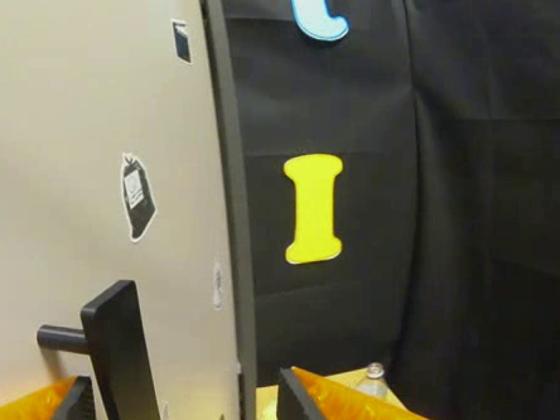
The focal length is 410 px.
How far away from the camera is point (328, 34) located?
965 millimetres

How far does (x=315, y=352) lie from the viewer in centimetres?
113.4

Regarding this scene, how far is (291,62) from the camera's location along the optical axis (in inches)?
37.53

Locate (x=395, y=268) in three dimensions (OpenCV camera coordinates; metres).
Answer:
(0.337, 0.186, 1.149)

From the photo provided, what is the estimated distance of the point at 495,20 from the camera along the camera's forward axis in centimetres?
75.5

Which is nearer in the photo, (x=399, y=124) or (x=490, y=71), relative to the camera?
(x=490, y=71)

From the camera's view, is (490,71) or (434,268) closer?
(490,71)

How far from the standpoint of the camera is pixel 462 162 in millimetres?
963

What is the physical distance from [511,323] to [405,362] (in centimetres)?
45.0

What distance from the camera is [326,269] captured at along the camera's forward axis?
1.09 metres

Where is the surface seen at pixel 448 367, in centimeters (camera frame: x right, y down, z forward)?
(50.1, 49.4, 102.4)

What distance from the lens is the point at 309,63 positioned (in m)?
0.97

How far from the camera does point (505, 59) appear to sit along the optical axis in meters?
0.77

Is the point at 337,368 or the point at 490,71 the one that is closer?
the point at 490,71

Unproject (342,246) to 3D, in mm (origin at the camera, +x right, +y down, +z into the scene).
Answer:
(168, 109, 1088)

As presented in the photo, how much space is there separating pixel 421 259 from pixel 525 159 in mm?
464

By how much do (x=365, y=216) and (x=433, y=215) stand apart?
19.5cm

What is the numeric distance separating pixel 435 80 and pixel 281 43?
414 millimetres

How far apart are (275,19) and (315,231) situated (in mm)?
615

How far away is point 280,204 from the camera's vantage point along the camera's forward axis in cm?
101.4

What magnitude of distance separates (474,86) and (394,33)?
294mm
